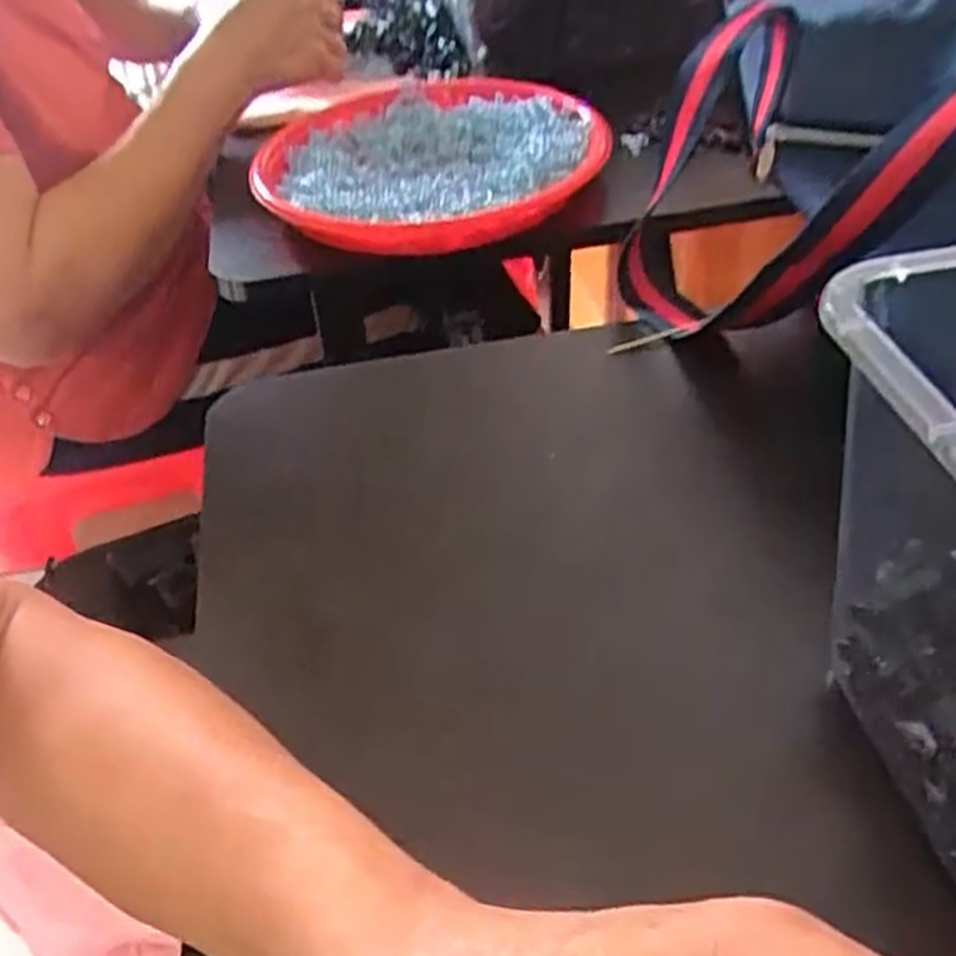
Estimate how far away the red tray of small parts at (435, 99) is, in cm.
67.2
